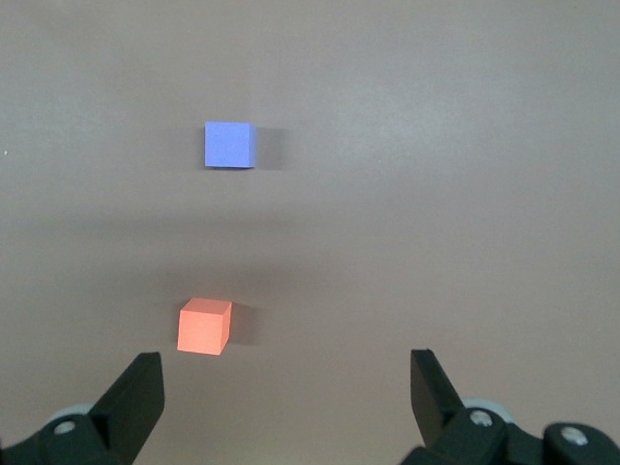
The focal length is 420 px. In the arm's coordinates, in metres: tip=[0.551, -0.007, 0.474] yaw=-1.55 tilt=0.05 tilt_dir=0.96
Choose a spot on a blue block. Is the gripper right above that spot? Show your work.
Blue block: pixel (230, 142)
Going straight down, the gripper lands at: (316, 216)
Error right in the picture: about -0.112 m
Error up in the picture: about 0.108 m
Picture right, in the arm's axes = (cos(yaw), sin(yaw)) = (cos(-1.55), sin(-1.55)) = (0.021, -1.000)
Picture up, in the arm's axes = (-sin(yaw), cos(yaw)) = (1.000, 0.021)
Move = error right * picture right + error up * picture up = -0.112 * (0.021, -1.000) + 0.108 * (1.000, 0.021) = (0.106, 0.114) m
Target = tip + move = (0.551, -0.007) + (0.106, 0.114) = (0.657, 0.107) m
Distance to move = sqrt(0.106^2 + 0.114^2) = 0.156 m
Lined up (within 0.02 m)? 0.156 >= 0.02, so no
